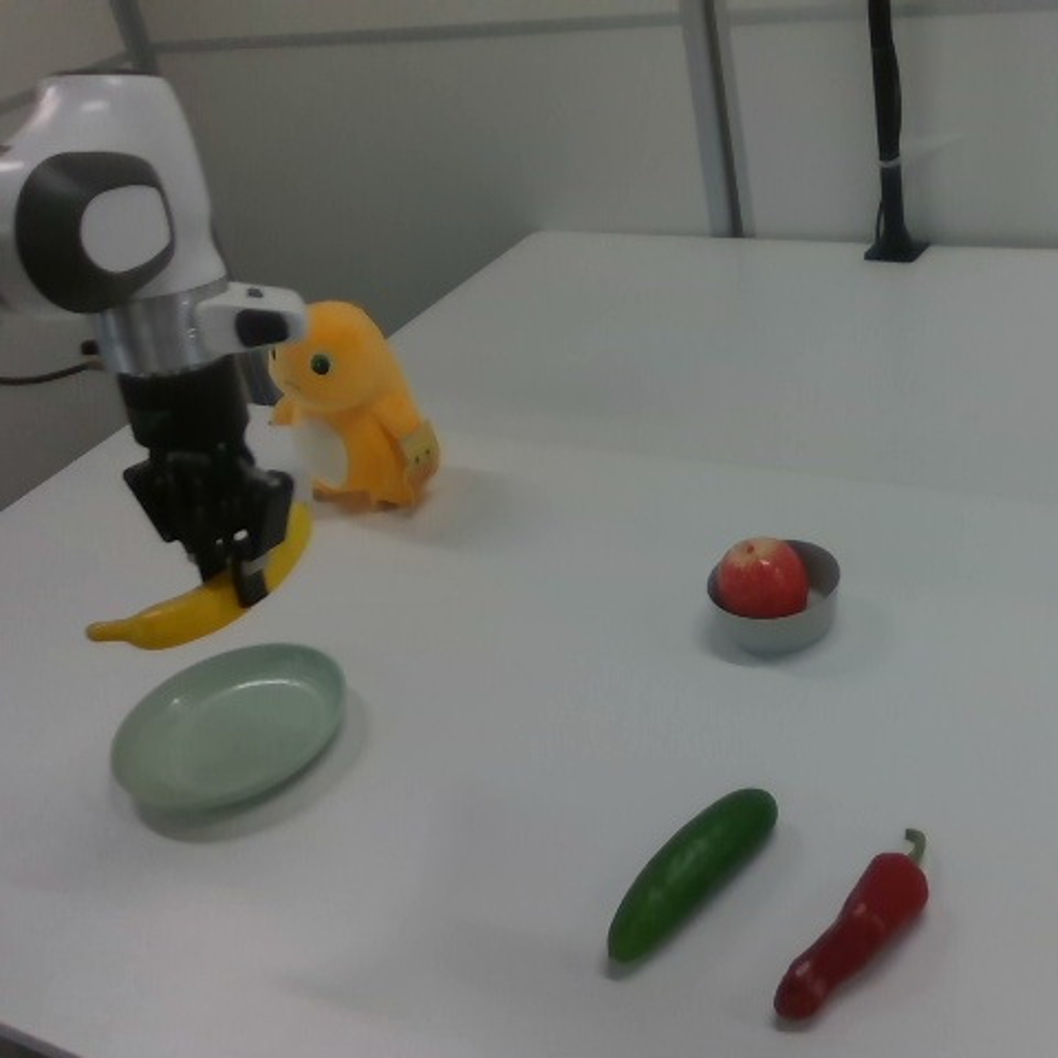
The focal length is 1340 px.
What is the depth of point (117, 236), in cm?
75.8
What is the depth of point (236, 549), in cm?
92.3
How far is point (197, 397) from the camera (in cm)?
86.9
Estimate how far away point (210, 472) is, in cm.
90.3
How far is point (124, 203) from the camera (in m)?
0.761
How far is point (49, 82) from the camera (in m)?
0.787
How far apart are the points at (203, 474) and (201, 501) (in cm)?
2.8
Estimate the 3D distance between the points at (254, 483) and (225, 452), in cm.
2.7
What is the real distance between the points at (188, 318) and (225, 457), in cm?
9.8
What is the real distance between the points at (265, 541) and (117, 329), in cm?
17.0
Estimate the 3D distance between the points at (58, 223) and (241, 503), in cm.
25.1
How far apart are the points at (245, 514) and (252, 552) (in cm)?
3.1
